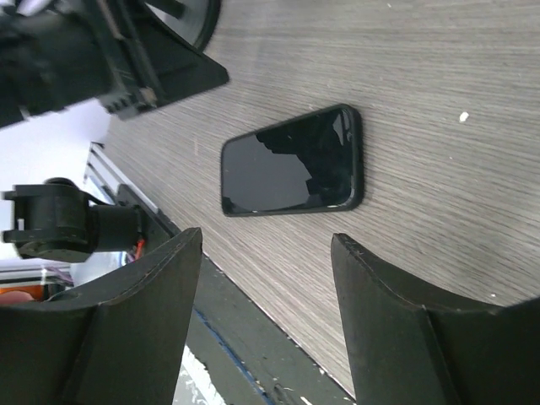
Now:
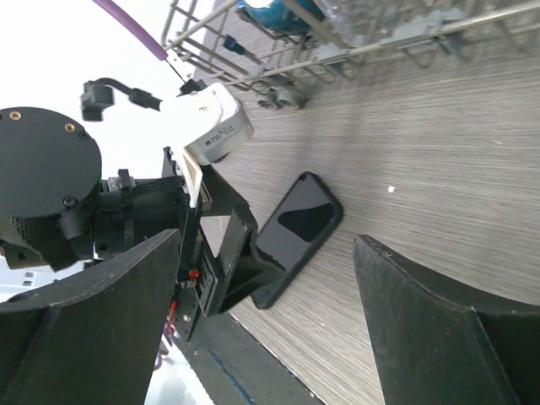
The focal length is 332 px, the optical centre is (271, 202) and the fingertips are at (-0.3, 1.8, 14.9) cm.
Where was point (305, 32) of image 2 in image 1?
out of view
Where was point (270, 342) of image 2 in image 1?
[265, 302]
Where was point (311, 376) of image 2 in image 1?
[322, 352]
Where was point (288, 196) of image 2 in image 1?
[293, 116]
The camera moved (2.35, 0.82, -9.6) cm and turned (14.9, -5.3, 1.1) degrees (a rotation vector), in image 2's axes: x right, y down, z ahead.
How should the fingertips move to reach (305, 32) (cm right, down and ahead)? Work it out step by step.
In image 1: out of view, so can't triangulate
Depth by eye: about 33.4 cm
Right of the camera: about 3.4 cm
Down from the camera: about -17.3 cm
Offset = (right, down, depth) - fingertips = (3.4, -17.3, 33.4) - (-0.3, 1.8, 14.9) = (3.7, -19.1, 18.5) cm
Between the fingers? no
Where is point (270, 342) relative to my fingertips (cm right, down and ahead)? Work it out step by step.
In image 1: (265, 302)
Lens distortion: small
With the camera's turn undone = (265, 302) rotated by (-14.9, 5.3, -1.1) degrees = (300, 407)
Disparity in y = 407 - 342 = 65 px
Pixels from centre = 407 - 202 = 205 px
Depth = (focal length * move down - pixels from centre * move ahead) / disparity = (332 * 0.82 - 205 * (-9.6)) / 65 = (272.24 - (-1968)) / 65 = 2240.24 / 65 = 34.5 cm
Right of the camera: about -0.1 cm
Down from the camera: about 14.7 cm
Offset = (right, down, depth) - fingertips = (-0.1, 14.7, 34.5) - (-0.3, 1.8, 14.9) = (0.2, 12.9, 19.6) cm
Between the fingers? no
